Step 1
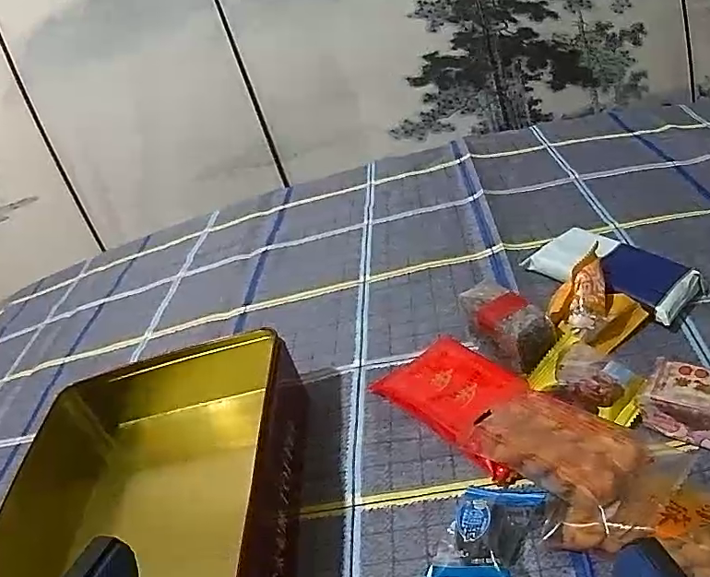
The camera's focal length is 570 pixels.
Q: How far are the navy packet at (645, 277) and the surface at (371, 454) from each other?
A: 20.7 cm
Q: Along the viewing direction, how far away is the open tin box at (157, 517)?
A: 30.2 cm
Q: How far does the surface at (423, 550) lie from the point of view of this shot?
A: 23.6 cm
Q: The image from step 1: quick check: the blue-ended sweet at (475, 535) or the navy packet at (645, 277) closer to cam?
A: the blue-ended sweet
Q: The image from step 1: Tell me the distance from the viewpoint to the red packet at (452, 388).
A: 30.4 cm
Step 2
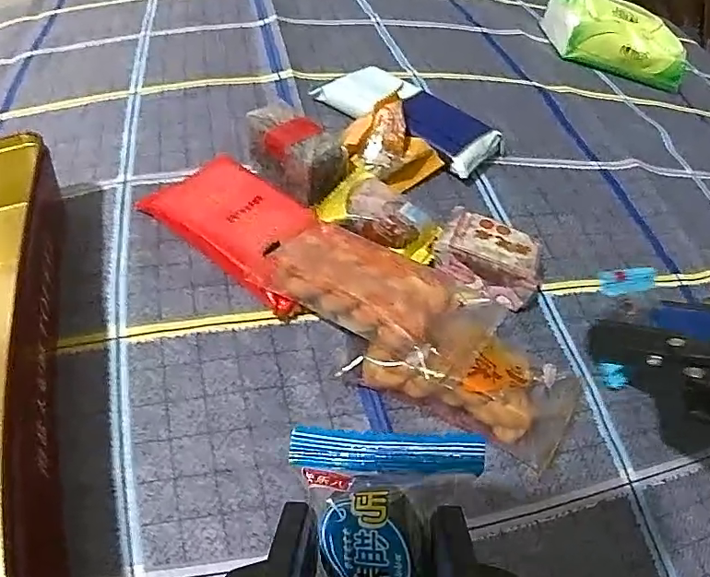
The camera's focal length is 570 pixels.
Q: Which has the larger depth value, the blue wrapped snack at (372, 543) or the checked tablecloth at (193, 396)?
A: the checked tablecloth
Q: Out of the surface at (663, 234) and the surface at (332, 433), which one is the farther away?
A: the surface at (663, 234)
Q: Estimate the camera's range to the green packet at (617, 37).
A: 47.0 cm
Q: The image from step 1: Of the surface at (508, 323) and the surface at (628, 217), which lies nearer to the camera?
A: the surface at (508, 323)
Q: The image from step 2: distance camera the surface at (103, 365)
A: 22.7 cm
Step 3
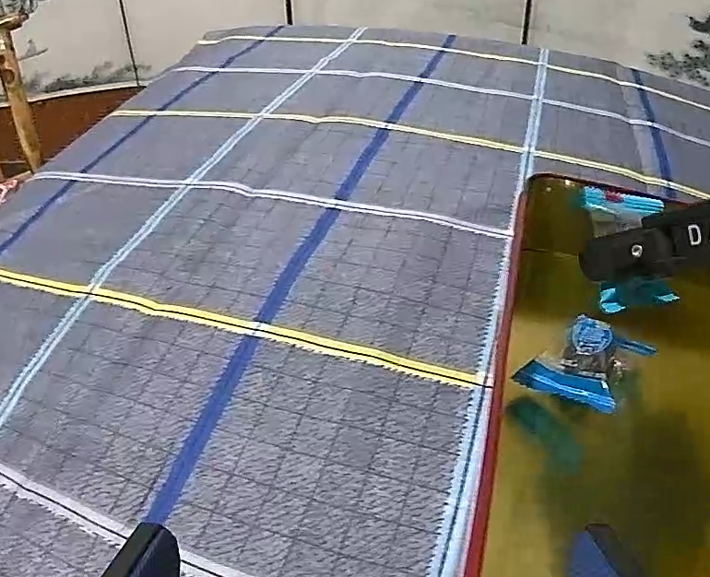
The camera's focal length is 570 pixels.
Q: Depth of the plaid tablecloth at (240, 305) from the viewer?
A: 27.0 cm
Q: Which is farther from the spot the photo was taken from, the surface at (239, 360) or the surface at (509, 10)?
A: the surface at (509, 10)
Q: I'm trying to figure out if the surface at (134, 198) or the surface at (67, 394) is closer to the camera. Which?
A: the surface at (67, 394)
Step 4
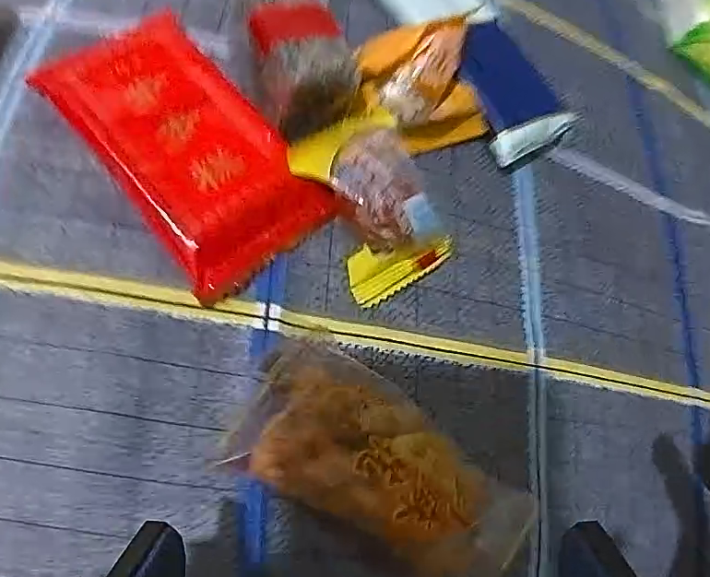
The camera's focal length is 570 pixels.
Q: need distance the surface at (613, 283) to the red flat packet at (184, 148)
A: 18.9 cm
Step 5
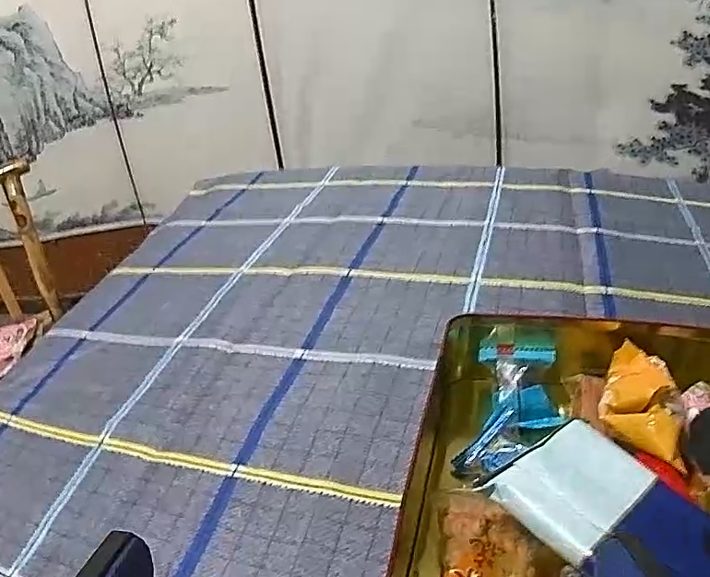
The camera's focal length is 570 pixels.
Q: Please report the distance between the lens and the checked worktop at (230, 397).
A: 35.3 cm
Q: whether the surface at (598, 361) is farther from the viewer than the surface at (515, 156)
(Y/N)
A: N
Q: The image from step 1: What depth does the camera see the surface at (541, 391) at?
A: 27.8 cm
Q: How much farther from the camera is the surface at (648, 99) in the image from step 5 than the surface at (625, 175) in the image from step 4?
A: 71.9 cm
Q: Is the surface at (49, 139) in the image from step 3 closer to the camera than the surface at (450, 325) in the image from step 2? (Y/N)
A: N
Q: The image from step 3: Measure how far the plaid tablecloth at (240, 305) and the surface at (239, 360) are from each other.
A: 3.5 cm
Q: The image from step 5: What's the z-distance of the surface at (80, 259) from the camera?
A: 167.9 cm
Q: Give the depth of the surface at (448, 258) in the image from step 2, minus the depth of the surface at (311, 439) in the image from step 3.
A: 5.7 cm
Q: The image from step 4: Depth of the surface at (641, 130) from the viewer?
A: 30.1 cm
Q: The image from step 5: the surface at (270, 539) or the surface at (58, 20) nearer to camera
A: the surface at (270, 539)
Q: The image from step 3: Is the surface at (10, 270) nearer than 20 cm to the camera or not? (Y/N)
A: N
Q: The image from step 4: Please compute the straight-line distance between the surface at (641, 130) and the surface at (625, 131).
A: 1.8 cm
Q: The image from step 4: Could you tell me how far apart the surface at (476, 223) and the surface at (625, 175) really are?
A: 11.6 cm
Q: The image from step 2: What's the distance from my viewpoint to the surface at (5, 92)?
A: 37.3 cm
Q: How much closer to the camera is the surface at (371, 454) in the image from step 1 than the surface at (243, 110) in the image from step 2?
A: 6.6 cm
